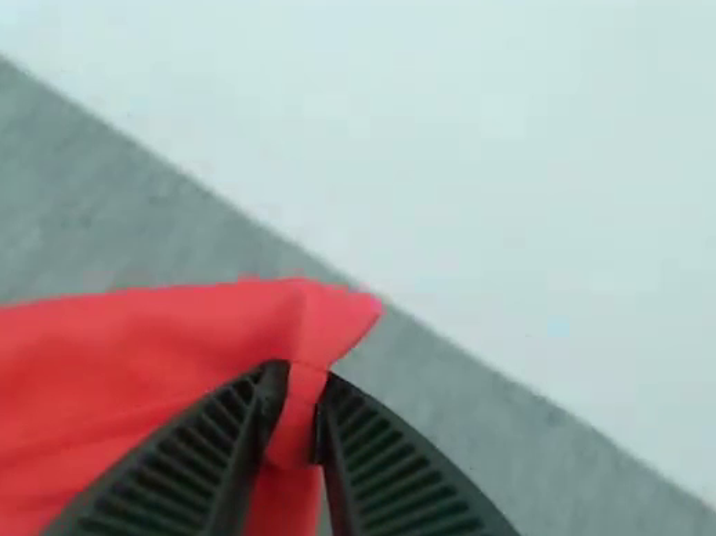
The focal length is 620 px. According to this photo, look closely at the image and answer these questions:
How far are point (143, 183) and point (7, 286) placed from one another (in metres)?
0.10

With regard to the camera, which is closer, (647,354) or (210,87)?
(210,87)

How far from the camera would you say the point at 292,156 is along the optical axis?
372 mm

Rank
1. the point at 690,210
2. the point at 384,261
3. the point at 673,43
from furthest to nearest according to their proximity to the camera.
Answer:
the point at 384,261, the point at 690,210, the point at 673,43

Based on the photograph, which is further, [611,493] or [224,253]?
[611,493]

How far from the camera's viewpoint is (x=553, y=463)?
412 millimetres

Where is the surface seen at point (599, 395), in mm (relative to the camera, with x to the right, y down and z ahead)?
(171, 91, 450)

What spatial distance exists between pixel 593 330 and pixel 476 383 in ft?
0.27

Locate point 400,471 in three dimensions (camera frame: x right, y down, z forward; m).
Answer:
(0.007, 0.032, 0.098)

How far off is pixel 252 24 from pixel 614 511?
1.238 ft

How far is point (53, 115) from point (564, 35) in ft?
0.92

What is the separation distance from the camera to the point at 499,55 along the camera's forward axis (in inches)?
12.16

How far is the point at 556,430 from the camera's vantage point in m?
0.43

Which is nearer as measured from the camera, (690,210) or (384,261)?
(690,210)

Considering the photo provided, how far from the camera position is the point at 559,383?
446 mm

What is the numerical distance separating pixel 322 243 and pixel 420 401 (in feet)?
0.38

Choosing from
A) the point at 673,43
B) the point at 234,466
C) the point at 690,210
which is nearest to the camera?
the point at 234,466

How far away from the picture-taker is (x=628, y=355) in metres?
0.42

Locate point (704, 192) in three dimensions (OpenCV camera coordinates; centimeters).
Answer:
(18.1, -3.9, 33.4)

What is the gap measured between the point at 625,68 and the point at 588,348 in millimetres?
193

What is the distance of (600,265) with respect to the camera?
1.244 ft

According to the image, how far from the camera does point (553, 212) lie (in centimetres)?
36.1

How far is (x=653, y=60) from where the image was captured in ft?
0.97
